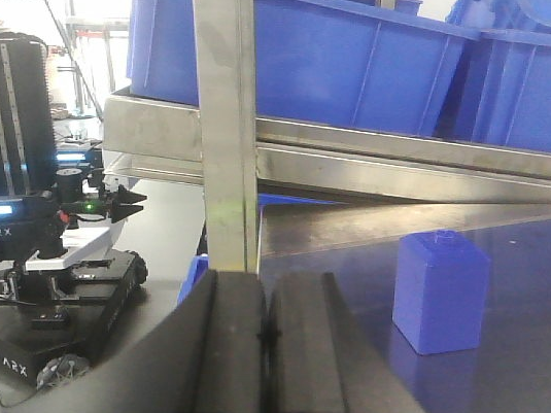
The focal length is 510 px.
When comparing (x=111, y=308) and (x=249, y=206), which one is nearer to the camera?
(x=249, y=206)

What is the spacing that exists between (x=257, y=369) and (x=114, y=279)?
5.674 feet

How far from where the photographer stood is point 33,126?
138.4 cm

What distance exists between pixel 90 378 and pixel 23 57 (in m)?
1.455

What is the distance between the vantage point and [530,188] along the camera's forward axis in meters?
0.650

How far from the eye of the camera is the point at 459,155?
2.178 ft

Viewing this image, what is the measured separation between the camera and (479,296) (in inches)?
13.33

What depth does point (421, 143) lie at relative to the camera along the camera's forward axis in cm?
66.0

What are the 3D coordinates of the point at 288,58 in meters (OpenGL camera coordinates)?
(0.018, 0.198, -0.672)

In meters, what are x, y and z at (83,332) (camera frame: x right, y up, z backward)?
(-0.547, -0.359, -1.453)

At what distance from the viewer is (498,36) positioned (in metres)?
0.644

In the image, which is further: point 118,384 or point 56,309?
point 56,309

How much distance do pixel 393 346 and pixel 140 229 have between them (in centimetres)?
224.6

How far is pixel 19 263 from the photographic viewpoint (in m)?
1.333

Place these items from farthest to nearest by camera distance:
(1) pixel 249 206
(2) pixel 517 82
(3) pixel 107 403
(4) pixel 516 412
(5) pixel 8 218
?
(5) pixel 8 218 → (2) pixel 517 82 → (1) pixel 249 206 → (4) pixel 516 412 → (3) pixel 107 403

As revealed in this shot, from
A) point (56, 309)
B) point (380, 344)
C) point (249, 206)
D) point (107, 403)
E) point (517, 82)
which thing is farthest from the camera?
point (56, 309)

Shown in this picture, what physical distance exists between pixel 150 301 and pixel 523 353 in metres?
1.660

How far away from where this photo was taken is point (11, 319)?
1.494 meters

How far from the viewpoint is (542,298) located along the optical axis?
1.410 feet

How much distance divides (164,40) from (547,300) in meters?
0.504

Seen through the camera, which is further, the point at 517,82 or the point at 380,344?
the point at 517,82

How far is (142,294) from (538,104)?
1.573 m

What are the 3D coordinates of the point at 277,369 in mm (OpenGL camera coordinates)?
(0, -26, -82)
